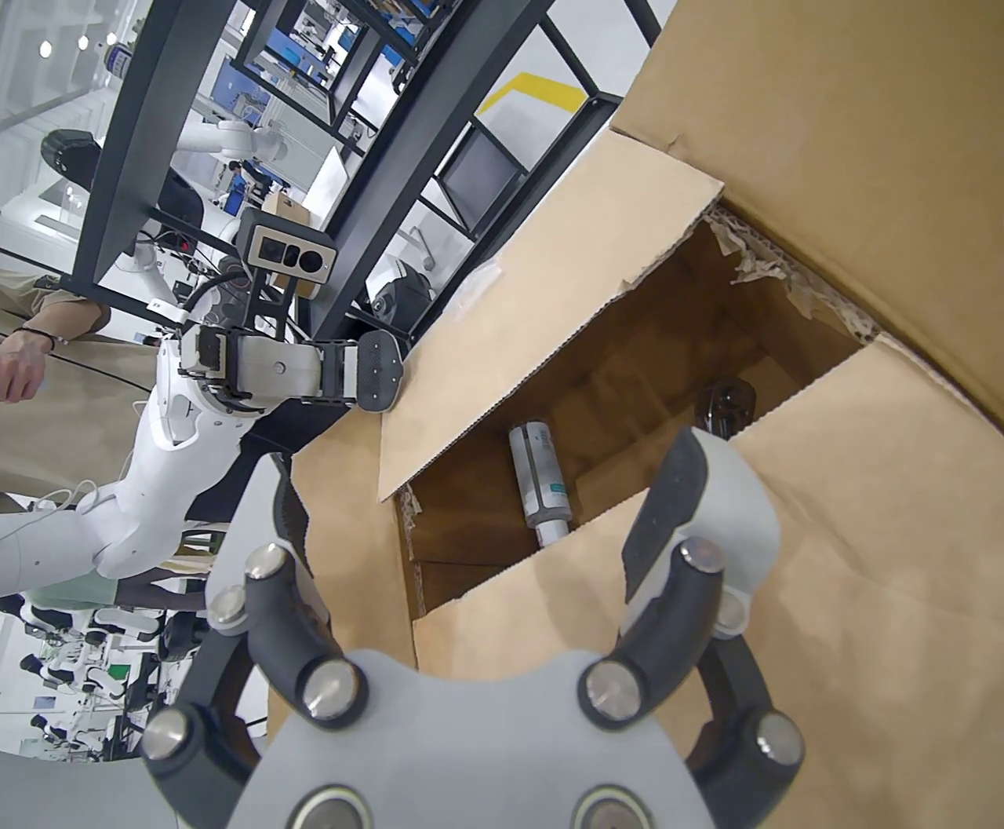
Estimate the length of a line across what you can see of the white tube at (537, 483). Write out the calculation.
Actual size ≈ 3.7 cm
Opposite edges: (518, 489), (562, 477)
Size in the image = √((562 - 518)² + (489 - 477)²) = 46 px
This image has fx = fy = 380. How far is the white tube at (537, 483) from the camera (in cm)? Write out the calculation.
Depth = focal length · actual size / size in the image = 380 · 3.7 / 46 = 30.6 cm
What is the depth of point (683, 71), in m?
0.166
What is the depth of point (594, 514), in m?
0.314
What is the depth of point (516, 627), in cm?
16.0
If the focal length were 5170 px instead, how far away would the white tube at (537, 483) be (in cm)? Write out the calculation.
Depth = focal length · actual size / size in the image = 5170 · 3.7 / 46 = 415.8 cm
